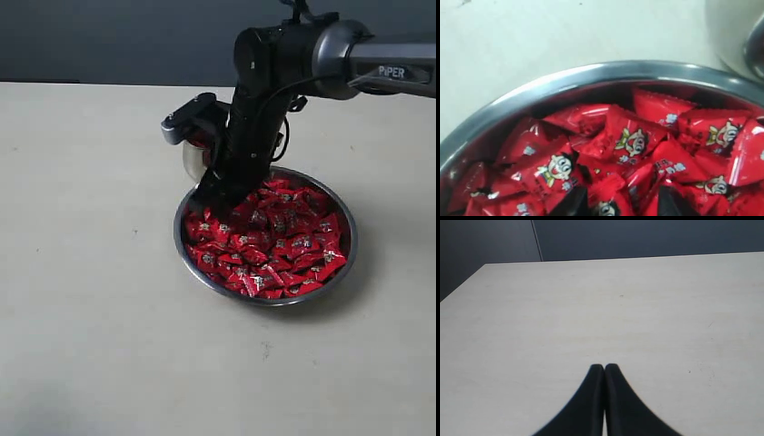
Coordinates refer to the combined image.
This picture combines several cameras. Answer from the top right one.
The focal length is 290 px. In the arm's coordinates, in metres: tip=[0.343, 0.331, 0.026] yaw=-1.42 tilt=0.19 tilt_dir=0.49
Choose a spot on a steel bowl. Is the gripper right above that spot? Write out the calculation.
Steel bowl: pixel (525, 91)
Where the gripper would land: (622, 205)
Offset right in the picture ≈ -0.039 m
Offset up in the picture ≈ 0.046 m
Picture right, in the arm's axes = (cos(yaw), sin(yaw)) = (cos(-1.42), sin(-1.42)) = (0.150, -0.989)
Picture up, in the arm's axes = (-sin(yaw), cos(yaw)) = (0.989, 0.150)
Move = offset right × picture right + offset up × picture up = -0.039 × (0.150, -0.989) + 0.046 × (0.989, 0.150) = (0.040, 0.045) m
Target = tip + move = (0.343, 0.331) + (0.040, 0.045) = (0.383, 0.376) m
Distance to move = √(0.040² + 0.045²) = 0.060 m
Lined up (within 0.02 m)? 0.060 ≥ 0.02, so no
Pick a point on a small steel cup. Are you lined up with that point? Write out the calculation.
Small steel cup: pixel (758, 44)
Where the gripper would land: (622, 205)
Offset right in the picture ≈ 0.046 m
Offset up in the picture ≈ 0.065 m
Picture right, in the arm's axes = (cos(yaw), sin(yaw)) = (cos(-1.42), sin(-1.42)) = (0.150, -0.989)
Picture up, in the arm's axes = (-sin(yaw), cos(yaw)) = (0.989, 0.150)
Move = offset right × picture right + offset up × picture up = 0.046 × (0.150, -0.989) + 0.065 × (0.989, 0.150) = (0.071, -0.036) m
Target = tip + move = (0.343, 0.331) + (0.071, -0.036) = (0.414, 0.295) m
Distance to move = √(0.071² + (-0.036)²) = 0.080 m
Lined up (within 0.02 m)? 0.080 ≥ 0.02, so no
